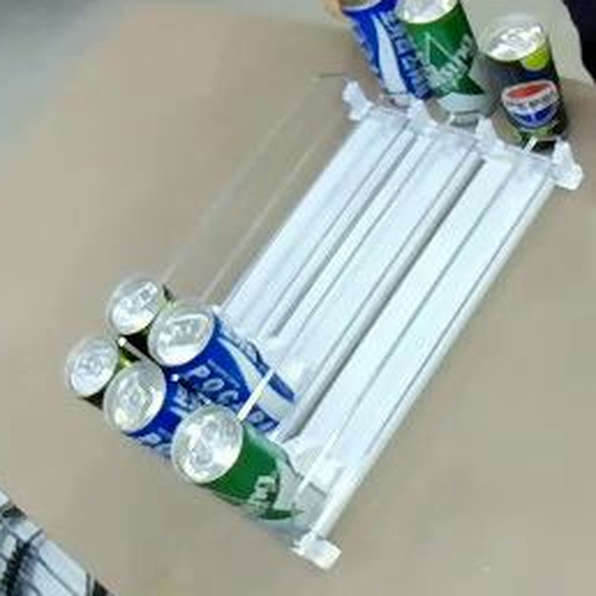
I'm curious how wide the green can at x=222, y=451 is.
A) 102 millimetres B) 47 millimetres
B
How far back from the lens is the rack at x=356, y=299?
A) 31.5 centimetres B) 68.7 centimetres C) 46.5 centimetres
B
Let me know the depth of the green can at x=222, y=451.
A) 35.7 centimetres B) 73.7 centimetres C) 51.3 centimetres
C
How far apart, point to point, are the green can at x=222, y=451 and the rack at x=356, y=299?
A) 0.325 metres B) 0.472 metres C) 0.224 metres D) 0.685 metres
C
